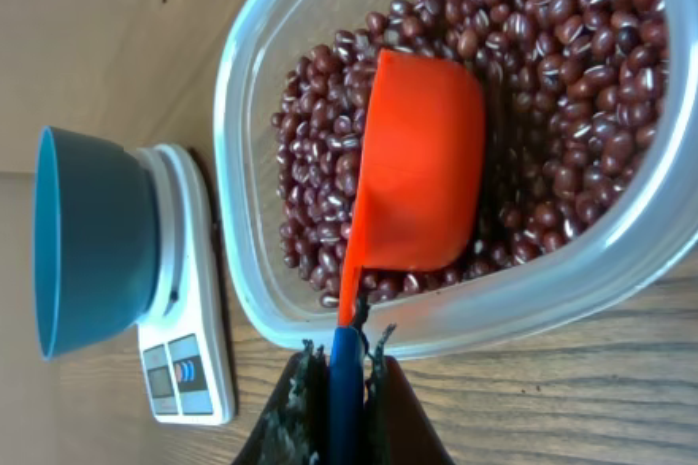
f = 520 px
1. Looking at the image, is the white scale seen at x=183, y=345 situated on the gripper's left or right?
left
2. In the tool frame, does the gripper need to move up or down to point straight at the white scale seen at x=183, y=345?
down
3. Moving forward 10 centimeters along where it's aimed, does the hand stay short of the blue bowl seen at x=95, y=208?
yes
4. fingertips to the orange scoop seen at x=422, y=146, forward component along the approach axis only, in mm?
47 millimeters
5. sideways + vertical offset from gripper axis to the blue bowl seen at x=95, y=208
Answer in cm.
left by 16.9 centimeters and down by 7.3 centimeters
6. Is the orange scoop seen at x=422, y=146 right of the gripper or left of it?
right
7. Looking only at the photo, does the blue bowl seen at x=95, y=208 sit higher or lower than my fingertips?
higher
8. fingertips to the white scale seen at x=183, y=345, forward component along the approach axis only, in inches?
8.7 inches
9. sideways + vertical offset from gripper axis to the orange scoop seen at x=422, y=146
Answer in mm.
right by 15 millimeters and up by 29 millimeters
